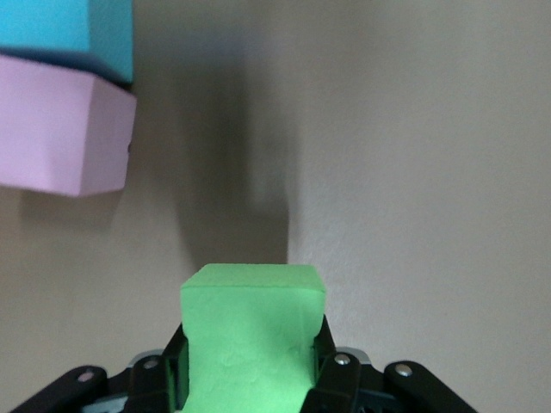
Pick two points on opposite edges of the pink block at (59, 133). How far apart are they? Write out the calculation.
Physical size ≈ 6.2 cm
Endpoints: (51, 192), (69, 68)
Size in the image = √((69 - 51)² + (192 - 68)²) = 125 px
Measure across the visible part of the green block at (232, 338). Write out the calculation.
Physical size ≈ 5.0 cm
Endpoints: (188, 338), (313, 338)
Size in the image = 313 - 188 = 125 px
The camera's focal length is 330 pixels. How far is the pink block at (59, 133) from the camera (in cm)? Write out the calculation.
Distance from the camera = focal length · physical size / size in the image = 330 · 6.2 / 125 = 16.4 cm
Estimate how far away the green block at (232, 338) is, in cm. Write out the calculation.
Distance from the camera = focal length · physical size / size in the image = 330 · 5.0 / 125 = 13.2 cm
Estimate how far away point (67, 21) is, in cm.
16.1
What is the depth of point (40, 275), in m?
0.230
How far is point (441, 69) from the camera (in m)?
0.232
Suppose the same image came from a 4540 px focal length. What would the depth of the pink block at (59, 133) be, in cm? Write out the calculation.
Distance from the camera = focal length · physical size / size in the image = 4540 · 6.2 / 125 = 225.2 cm
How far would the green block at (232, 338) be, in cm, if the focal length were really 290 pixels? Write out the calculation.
Distance from the camera = focal length · physical size / size in the image = 290 · 5.0 / 125 = 11.6 cm
